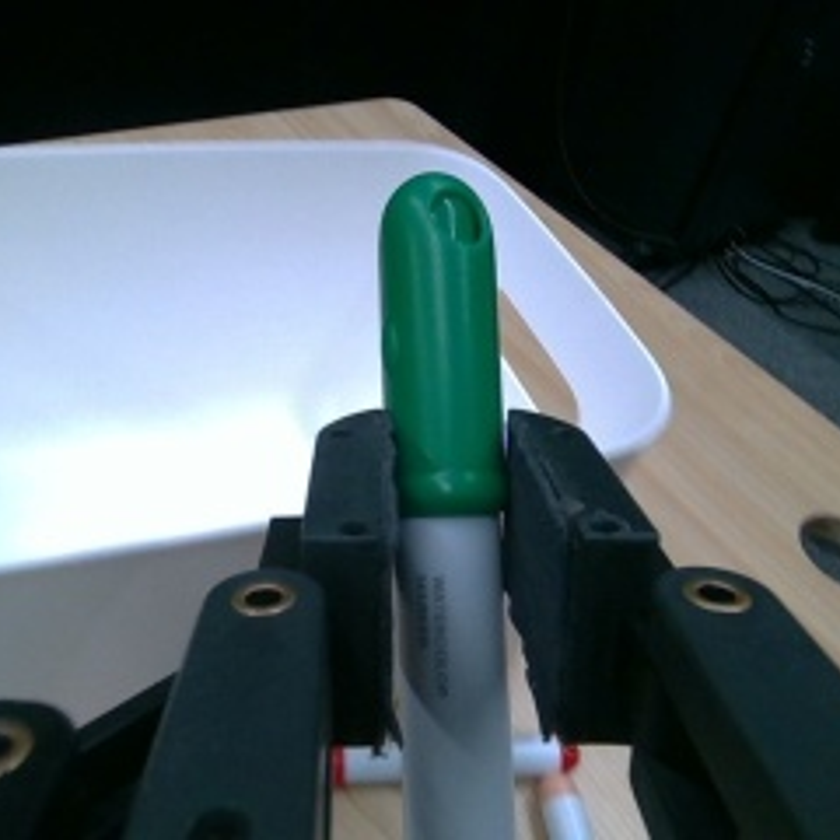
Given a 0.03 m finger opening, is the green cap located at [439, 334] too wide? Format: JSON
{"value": false}

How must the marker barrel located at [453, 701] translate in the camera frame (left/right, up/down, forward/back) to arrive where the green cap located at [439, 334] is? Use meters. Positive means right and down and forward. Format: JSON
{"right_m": -0.001, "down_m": -0.046, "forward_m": 0.006}

